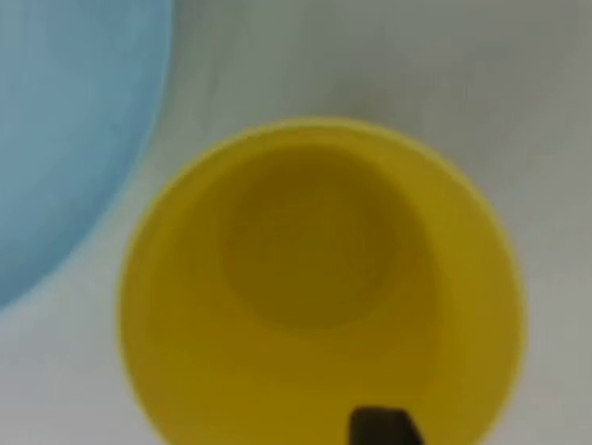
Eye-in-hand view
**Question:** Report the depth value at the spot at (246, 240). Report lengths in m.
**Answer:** Maybe 0.278 metres.

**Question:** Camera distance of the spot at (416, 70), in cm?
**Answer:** About 27.6 centimetres from the camera.

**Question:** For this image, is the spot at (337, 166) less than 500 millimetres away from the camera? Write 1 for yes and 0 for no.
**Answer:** 1

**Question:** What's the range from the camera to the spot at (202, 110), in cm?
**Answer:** 27.7 centimetres.

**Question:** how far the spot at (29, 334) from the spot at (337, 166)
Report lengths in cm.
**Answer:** roughly 10.7 centimetres

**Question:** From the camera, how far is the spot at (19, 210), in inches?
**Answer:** Looks like 10.9 inches.

